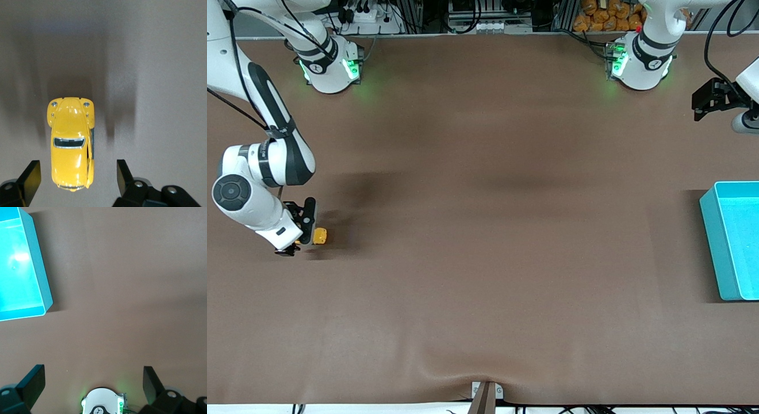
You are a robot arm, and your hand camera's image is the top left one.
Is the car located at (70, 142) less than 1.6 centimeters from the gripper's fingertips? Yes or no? no
